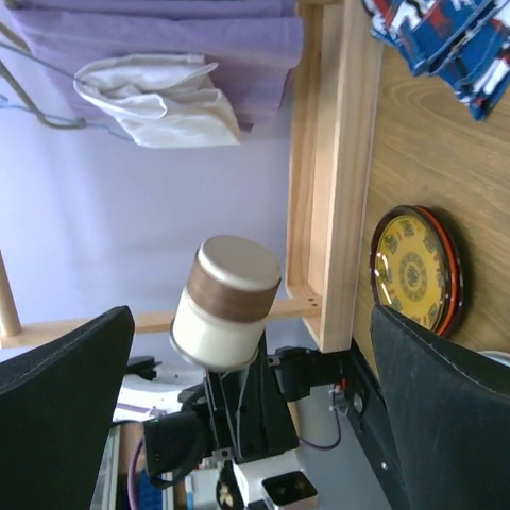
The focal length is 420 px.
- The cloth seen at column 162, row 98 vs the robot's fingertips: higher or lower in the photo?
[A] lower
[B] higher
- [B]
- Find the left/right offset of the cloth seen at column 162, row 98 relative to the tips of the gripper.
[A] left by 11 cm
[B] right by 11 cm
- [A]
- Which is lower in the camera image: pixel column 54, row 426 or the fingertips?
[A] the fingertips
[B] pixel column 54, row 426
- [B]
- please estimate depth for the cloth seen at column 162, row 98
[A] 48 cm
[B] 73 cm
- [A]
